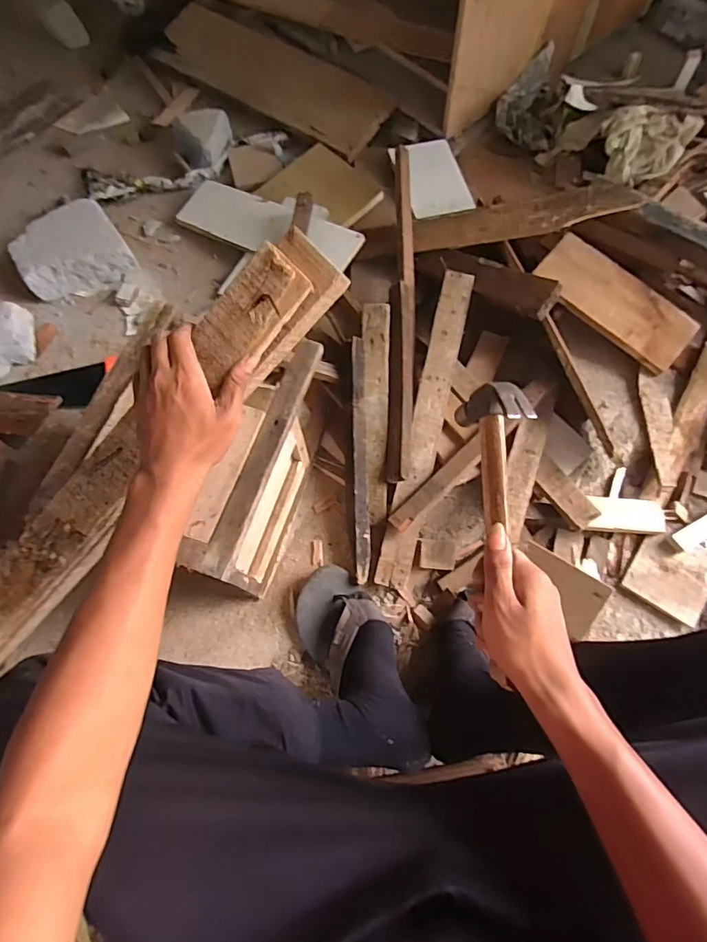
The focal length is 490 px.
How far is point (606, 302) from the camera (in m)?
0.87
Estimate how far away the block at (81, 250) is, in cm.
99.9
